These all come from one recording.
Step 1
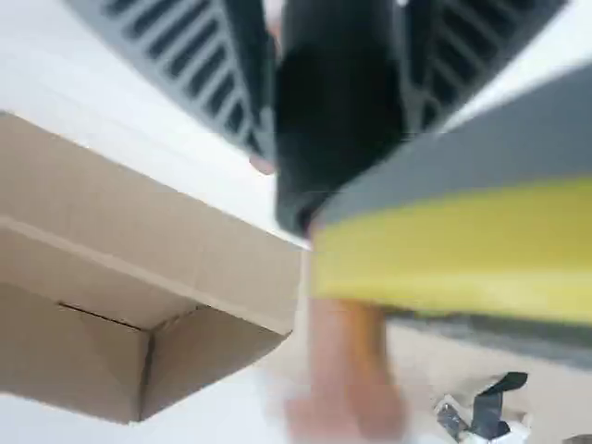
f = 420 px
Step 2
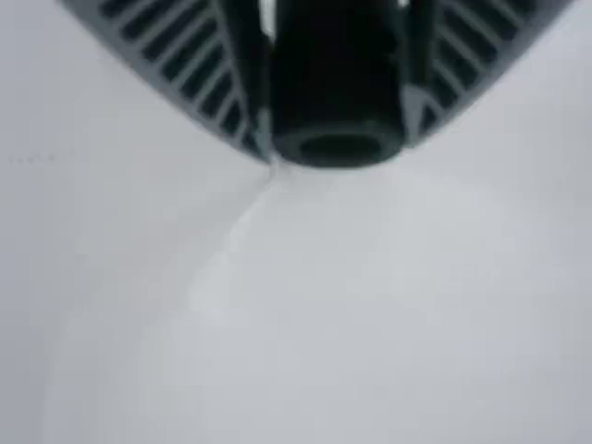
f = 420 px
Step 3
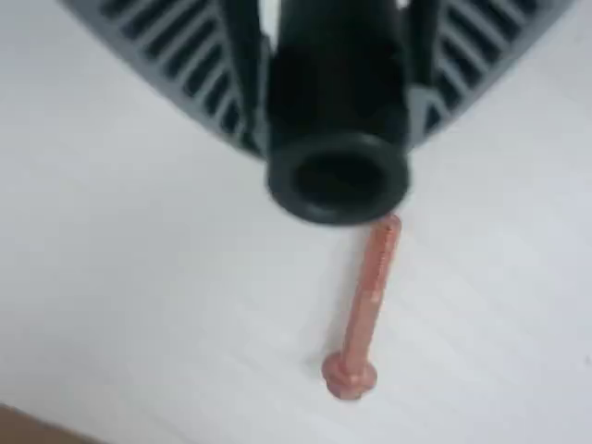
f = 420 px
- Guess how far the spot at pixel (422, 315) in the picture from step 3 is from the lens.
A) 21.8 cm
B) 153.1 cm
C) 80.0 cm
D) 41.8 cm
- A
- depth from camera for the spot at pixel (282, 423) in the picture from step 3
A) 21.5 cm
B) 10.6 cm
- A
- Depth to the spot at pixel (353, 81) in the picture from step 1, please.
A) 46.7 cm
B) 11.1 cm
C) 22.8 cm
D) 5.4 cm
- B
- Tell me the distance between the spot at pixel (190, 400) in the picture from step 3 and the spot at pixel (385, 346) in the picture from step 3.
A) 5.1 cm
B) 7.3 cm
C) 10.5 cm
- C
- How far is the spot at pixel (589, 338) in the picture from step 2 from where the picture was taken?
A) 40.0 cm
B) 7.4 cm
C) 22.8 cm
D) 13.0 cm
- C
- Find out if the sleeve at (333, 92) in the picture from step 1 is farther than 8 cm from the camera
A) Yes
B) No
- A
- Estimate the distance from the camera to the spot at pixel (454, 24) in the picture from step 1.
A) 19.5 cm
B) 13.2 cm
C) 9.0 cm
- C
